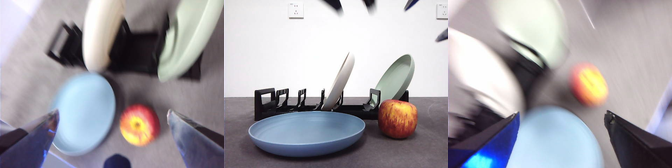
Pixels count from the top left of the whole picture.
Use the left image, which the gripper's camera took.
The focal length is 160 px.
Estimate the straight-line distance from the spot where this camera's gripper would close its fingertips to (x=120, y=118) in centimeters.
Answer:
22.7

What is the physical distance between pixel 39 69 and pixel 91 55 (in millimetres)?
373

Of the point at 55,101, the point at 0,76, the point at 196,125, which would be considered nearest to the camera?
the point at 196,125

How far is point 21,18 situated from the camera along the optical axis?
2.589 feet

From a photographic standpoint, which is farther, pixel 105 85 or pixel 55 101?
pixel 55 101

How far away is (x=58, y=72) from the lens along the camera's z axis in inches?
20.56

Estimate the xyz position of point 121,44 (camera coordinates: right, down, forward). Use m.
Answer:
(0.017, -0.099, 0.403)

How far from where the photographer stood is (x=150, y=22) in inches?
16.67

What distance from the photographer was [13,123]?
521 millimetres

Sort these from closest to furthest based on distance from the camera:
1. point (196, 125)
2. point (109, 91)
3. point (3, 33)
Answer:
point (196, 125), point (109, 91), point (3, 33)

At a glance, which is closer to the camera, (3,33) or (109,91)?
(109,91)

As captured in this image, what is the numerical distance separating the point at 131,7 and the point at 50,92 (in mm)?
362

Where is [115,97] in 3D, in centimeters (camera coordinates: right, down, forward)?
(0.1, 3.5, 38.2)

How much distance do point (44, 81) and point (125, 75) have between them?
0.30 metres

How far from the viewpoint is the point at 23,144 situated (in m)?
0.08

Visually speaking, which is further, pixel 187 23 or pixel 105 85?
pixel 105 85

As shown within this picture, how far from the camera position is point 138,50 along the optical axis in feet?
1.31

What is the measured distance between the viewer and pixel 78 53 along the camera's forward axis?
0.43 meters

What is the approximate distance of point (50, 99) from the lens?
19.10 inches

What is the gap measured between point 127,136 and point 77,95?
223 mm

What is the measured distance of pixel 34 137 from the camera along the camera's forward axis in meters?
0.09

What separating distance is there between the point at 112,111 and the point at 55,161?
196mm

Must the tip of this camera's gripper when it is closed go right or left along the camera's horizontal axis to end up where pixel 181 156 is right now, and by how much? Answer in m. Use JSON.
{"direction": "right", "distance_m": 0.045}

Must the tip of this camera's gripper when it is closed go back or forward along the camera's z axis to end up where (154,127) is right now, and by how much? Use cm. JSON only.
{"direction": "forward", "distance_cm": 12.7}

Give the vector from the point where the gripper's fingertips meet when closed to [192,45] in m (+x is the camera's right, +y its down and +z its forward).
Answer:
(0.091, -0.070, 0.051)

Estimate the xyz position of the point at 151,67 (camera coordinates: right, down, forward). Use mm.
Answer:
(81, -36, 345)

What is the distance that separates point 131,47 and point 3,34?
0.67 meters
